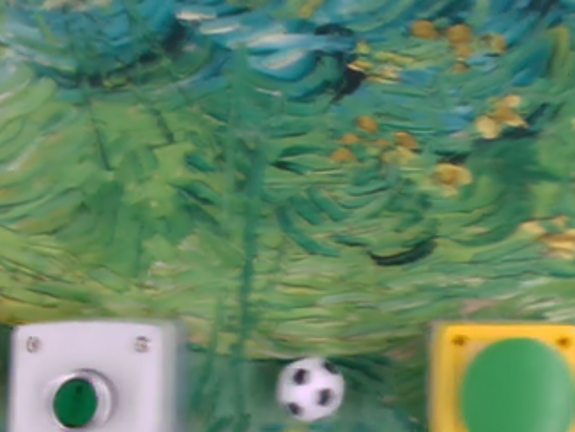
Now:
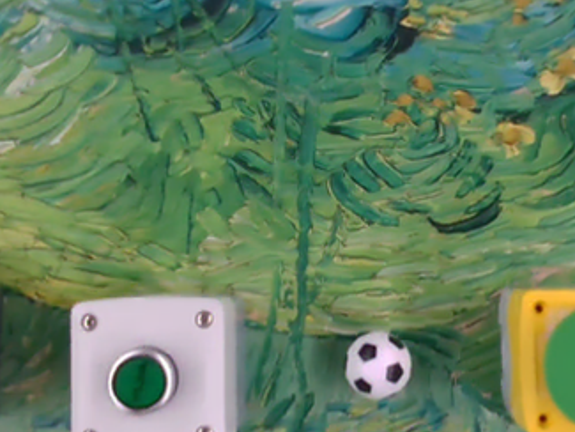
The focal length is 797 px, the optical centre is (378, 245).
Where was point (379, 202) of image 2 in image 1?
[322, 235]
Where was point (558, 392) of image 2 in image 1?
[472, 420]
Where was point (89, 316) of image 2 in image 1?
[33, 338]
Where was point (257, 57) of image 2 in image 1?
[211, 94]
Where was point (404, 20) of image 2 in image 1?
[352, 64]
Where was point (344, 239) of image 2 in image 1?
[286, 269]
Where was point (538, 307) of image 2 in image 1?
[458, 340]
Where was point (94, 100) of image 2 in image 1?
[53, 129]
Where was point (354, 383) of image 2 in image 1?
[287, 406]
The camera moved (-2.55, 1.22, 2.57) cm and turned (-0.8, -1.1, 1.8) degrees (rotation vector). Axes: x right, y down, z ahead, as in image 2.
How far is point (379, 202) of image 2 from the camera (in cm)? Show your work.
Match in image 1: (322, 235)
Lens distortion: small
With the camera's turn undone = (322, 235) rotated by (0.8, 1.1, -1.8) degrees = (337, 225)
Parallax in x = 337 - 379 = -42 px
Pixels from centre = 337 - 378 = -41 px
Depth = (focal length * move right - pixels from centre * move ahead) / parallax = (797 * (-2.55) - (-41) * 2.57) / (-42) = (-2032.35 - (-105.37)) / (-42) = -1926.98 / (-42) = 45.9 cm
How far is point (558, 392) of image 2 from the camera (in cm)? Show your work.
Match in image 1: (472, 420)
Lens distortion: small
With the camera's turn undone = (472, 420) rotated by (0.8, 1.1, -1.8) degrees = (493, 406)
Parallax in x = 493 - 558 = -65 px
Pixels from centre = 493 - 378 = 115 px
Depth = (focal length * move right - pixels from centre * move ahead) / parallax = (797 * (-2.55) - 115 * 2.57) / (-65) = (-2032.35 - 295.55) / (-65) = -2327.9 / (-65) = 35.8 cm
